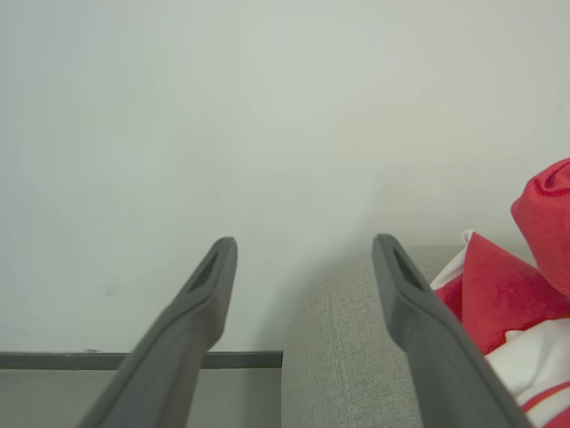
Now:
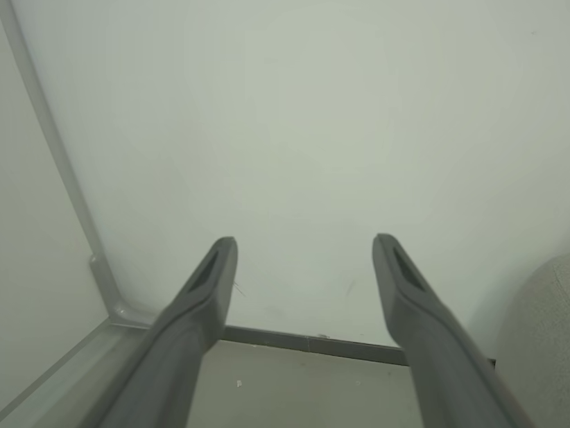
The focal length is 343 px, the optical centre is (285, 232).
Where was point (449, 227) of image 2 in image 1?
[219, 219]
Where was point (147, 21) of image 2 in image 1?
out of view
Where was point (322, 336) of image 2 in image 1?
[90, 351]
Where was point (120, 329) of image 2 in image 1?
out of view
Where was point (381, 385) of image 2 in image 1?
hidden
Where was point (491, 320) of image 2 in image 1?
[284, 319]
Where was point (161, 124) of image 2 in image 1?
out of view
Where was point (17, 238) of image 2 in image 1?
out of view
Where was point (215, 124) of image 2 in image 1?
out of view
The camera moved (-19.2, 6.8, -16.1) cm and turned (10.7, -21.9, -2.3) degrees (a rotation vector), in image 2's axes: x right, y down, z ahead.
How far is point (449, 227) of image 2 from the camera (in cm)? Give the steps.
In image 1: (219, 219)
Lens distortion: small
With the camera's turn undone = (219, 219) rotated by (-10.7, 21.9, 2.3) degrees = (351, 284)
Parallax in x = 351 - 449 = -98 px
Pixels from centre = 351 - 285 = 66 px
Depth = (focal length * move right - pixels from centre * move ahead) / parallax = (343 * (-19.2) - 66 * (-16.1)) / (-98) = (-6585.6 - (-1062.6)) / (-98) = -5523 / (-98) = 56.4 cm
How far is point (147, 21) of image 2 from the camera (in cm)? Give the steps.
In image 1: out of view, so can't triangulate
Depth: about 55.3 cm
